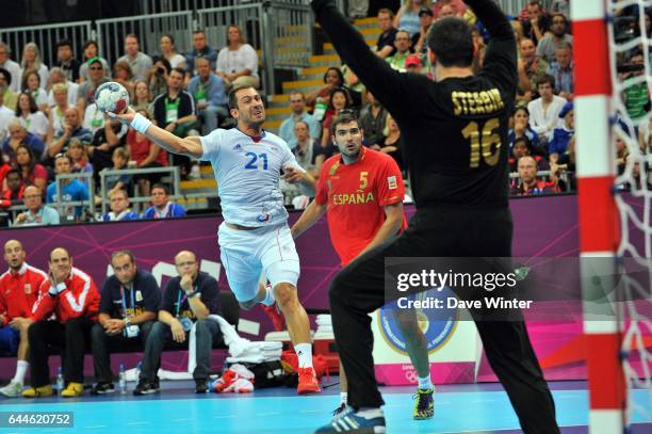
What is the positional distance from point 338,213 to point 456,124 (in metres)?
4.03

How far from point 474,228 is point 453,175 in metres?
0.33

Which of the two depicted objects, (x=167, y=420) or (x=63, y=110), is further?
(x=63, y=110)

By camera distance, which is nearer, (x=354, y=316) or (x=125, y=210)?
(x=354, y=316)

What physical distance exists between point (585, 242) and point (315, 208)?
17.8 feet

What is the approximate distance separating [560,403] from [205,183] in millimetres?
10030

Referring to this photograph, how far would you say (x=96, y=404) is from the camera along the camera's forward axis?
44.6 ft

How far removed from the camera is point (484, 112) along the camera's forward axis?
6699 millimetres

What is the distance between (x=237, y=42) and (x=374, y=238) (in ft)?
37.8

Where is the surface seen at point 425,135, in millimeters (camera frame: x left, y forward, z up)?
(-569, 6734, 463)

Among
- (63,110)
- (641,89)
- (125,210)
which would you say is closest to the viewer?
(641,89)

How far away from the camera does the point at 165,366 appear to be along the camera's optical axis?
54.2ft

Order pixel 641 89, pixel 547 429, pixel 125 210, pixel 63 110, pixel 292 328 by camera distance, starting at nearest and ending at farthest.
1. pixel 547 429
2. pixel 292 328
3. pixel 641 89
4. pixel 125 210
5. pixel 63 110

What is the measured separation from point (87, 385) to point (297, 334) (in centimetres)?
601

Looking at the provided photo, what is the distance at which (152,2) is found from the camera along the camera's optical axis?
2398cm

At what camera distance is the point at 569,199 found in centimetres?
1423

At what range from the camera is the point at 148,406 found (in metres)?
13.1

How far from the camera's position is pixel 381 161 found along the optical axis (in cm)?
1052

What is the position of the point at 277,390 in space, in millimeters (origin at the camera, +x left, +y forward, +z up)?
(588, 14289, -2105)

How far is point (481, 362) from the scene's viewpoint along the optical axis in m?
13.9

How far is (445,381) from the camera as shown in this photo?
13781mm

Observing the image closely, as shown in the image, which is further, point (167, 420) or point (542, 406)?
point (167, 420)

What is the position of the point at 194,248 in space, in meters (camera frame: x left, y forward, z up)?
(1.81, 16.19, -0.44)
